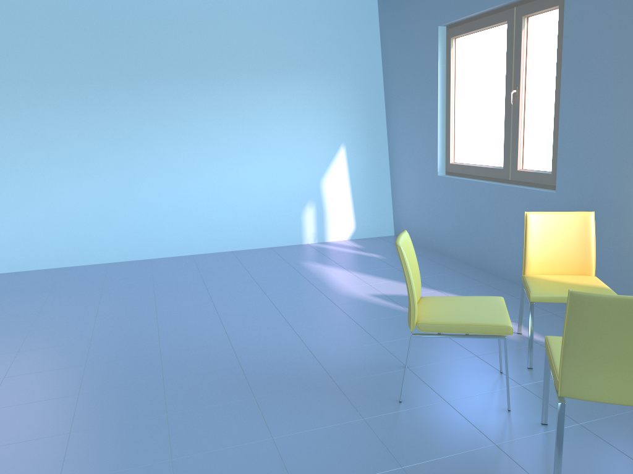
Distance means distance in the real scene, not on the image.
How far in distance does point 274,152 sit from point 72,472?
3.89m

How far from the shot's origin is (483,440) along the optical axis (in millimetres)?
2092

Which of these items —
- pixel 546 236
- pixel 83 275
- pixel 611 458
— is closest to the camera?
pixel 611 458

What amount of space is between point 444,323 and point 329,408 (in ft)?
2.02

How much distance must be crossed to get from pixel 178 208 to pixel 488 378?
3.55m

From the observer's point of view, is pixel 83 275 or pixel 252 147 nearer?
pixel 83 275

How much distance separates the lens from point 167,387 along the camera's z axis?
263 centimetres

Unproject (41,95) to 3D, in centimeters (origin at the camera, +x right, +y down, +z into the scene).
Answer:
(-242, -124, 482)

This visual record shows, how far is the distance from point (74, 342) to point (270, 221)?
2.59m

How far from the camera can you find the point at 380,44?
18.8 feet

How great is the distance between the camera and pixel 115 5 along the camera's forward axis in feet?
16.3

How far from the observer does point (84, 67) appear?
4.91m

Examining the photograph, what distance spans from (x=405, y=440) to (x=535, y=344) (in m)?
1.19

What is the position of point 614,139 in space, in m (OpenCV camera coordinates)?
(1.65, -0.54, 3.04)

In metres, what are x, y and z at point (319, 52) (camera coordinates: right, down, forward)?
(0.03, -1.87, 5.55)

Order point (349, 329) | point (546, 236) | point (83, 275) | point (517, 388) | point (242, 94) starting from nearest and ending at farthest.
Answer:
point (517, 388), point (546, 236), point (349, 329), point (83, 275), point (242, 94)

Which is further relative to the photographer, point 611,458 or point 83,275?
point 83,275

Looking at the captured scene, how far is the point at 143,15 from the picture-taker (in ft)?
16.5

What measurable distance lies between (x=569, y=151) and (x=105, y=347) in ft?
9.89

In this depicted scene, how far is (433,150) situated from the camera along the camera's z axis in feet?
16.2

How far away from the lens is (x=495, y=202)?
13.6ft

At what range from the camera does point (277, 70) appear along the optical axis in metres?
5.43

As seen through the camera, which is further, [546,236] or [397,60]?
[397,60]
